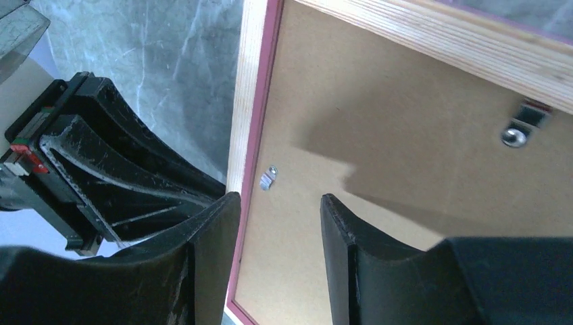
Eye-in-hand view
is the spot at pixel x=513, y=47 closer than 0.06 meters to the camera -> Nope
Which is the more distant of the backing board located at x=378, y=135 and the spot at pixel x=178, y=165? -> Comparing how far the backing board located at x=378, y=135 and the spot at pixel x=178, y=165 are from the camera, the farther is the spot at pixel x=178, y=165.
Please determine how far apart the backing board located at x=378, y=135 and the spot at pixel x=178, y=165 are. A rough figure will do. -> From the backing board located at x=378, y=135 to the spot at pixel x=178, y=165 it is 0.14 meters.
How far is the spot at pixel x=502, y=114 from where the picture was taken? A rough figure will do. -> The range from the camera to the spot at pixel x=502, y=114 is 0.11 meters.
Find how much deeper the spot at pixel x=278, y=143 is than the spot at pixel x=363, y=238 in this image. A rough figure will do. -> The spot at pixel x=278, y=143 is farther from the camera than the spot at pixel x=363, y=238 by 0.09 meters.
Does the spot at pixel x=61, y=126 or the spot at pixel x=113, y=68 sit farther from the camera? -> For the spot at pixel x=61, y=126 versus the spot at pixel x=113, y=68, the deeper object is the spot at pixel x=113, y=68.
